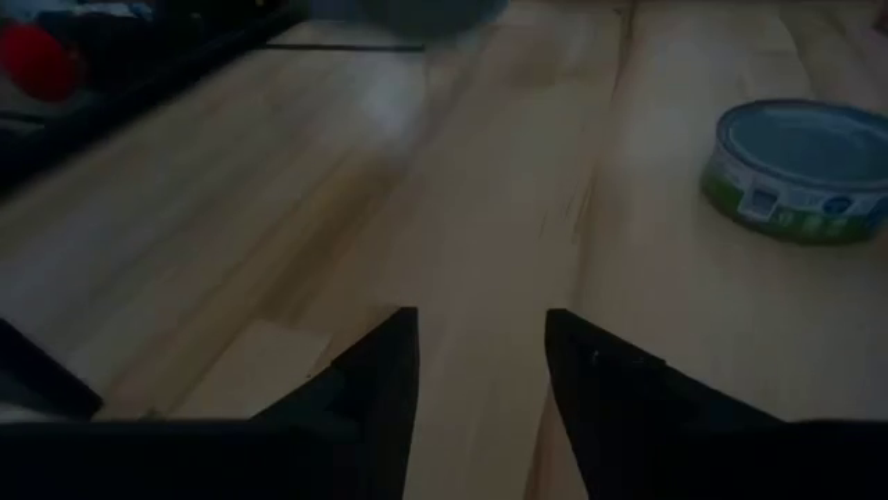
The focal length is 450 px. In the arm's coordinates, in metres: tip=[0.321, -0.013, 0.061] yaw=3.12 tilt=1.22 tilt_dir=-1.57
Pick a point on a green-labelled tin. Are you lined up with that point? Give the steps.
Green-labelled tin: at (797, 168)
Spot straight below the gripper: (485, 459)
Error right in the image ≈ 0.147 m
Error up in the image ≈ 0.107 m
Image right, in the arm's axes = (cos(yaw), sin(yaw)) = (cos(3.12), sin(3.12)) = (-1.000, 0.022)
Image up, in the arm's axes = (-sin(yaw), cos(yaw)) = (-0.022, -1.000)
Move = error right × image right + error up × image up = 0.147 × (-1.000, 0.022) + 0.107 × (-0.022, -1.000) = (-0.149, -0.104) m
Goal = tip + move = (0.321, -0.013) + (-0.149, -0.104) = (0.172, -0.117) m
Length of the move = √((-0.149)² + (-0.104)²) = 0.182 m
Lined up (within 0.02 m)? 0.182 ≥ 0.02, so no
